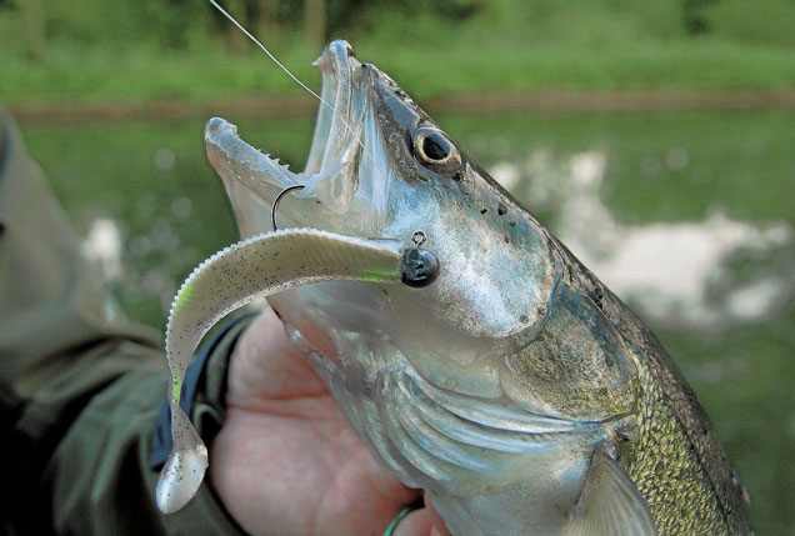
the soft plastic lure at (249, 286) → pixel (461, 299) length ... 7.2 cm
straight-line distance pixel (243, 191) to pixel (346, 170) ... 3.5 cm
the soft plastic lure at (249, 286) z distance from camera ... 34.3 cm
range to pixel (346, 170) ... 37.2 cm
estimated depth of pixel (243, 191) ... 37.8 cm
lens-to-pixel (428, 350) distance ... 38.2 cm
